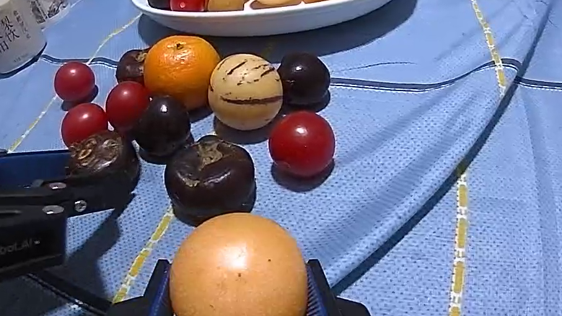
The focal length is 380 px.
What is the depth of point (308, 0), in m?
0.249
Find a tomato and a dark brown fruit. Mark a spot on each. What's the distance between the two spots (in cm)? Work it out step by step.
Tomato: at (300, 141), depth ≈ 16.2 cm
Dark brown fruit: at (211, 175), depth ≈ 16.2 cm
Offset in the image plane ≈ 4.1 cm
Depth offset = 16.2 - 16.2 = 0.0 cm
Total distance = √(offset in the image plane² + depth offset²) = √(4.1² + 0.0²) = 4.1 cm
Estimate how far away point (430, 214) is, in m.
0.149
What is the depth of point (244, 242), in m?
0.104
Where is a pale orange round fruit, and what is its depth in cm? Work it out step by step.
Location: (238, 270)
Edge pixels: (170, 285), (306, 285)
Size in the image = 306 - 170 = 136 px
Actual size ≈ 3.9 cm
Depth = focal length · actual size / size in the image = 380 · 3.9 / 136 = 10.9 cm
